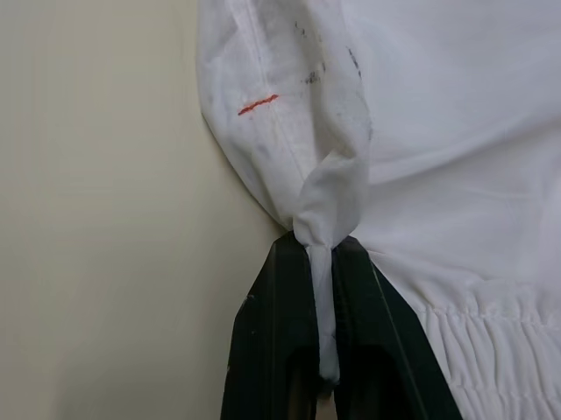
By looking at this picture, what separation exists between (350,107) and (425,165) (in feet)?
0.104

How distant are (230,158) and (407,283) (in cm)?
5.9

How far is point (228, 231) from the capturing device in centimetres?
10.0

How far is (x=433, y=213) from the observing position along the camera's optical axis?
99 millimetres

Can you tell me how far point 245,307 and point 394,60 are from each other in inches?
3.73

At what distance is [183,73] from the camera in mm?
111

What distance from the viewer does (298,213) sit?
0.242 ft

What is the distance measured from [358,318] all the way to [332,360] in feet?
0.040

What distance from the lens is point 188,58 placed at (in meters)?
0.112

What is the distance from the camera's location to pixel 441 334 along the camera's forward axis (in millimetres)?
86

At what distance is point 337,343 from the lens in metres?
0.064

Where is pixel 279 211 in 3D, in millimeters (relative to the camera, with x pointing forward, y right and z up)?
(88, 0, 0)

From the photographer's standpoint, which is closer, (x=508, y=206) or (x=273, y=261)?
(x=273, y=261)

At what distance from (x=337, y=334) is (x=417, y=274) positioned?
3.8 cm

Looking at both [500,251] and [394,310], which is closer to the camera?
[394,310]

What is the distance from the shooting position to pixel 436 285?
91mm

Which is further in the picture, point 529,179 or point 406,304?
point 529,179

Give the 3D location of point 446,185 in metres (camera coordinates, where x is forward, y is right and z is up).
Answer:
(0.102, 0.050, 0.007)

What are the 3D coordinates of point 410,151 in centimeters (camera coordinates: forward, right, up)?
(10.0, 3.8, 1.7)

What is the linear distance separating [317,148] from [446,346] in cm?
5.8

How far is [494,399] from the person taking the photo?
0.257ft
